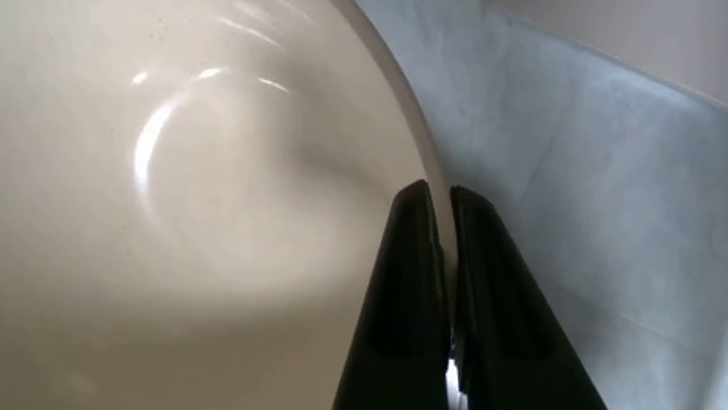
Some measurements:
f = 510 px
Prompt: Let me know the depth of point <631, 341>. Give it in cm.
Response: About 62.0cm.

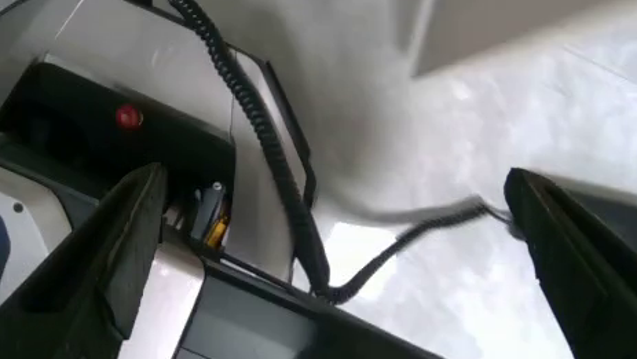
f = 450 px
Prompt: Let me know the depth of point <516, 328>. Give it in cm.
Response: About 80.0cm.

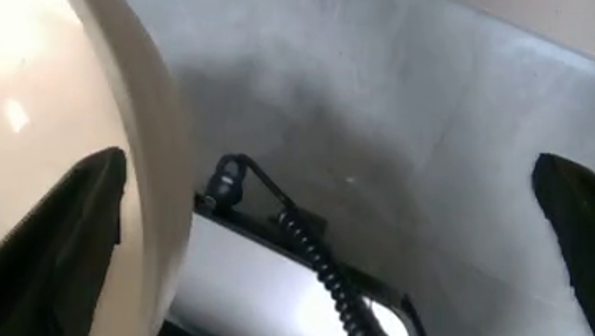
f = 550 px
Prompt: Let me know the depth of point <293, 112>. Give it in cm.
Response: About 68.4cm.

